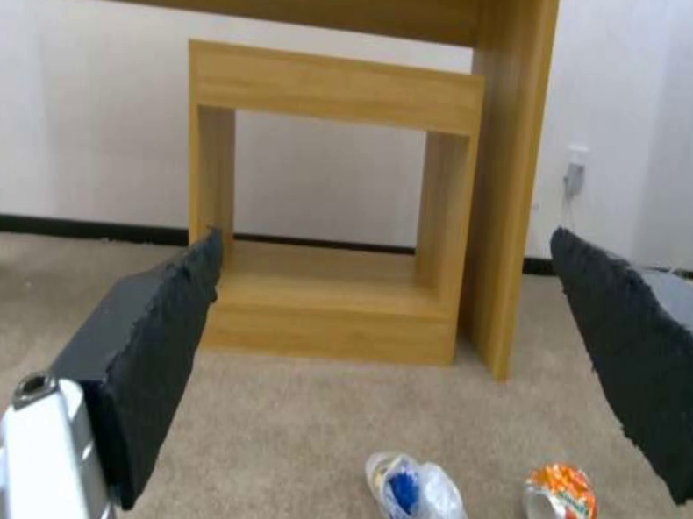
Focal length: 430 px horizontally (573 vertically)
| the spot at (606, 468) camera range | 68.6 centimetres |
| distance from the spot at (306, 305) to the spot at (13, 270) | 87.9 centimetres |
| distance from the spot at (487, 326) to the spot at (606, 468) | 30.2 centimetres |
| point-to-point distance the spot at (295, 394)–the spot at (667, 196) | 147.2 centimetres |
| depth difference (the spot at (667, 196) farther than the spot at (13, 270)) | 31.3 centimetres |
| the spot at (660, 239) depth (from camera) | 152.9 centimetres |
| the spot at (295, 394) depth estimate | 79.3 centimetres |
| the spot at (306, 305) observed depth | 89.2 centimetres |
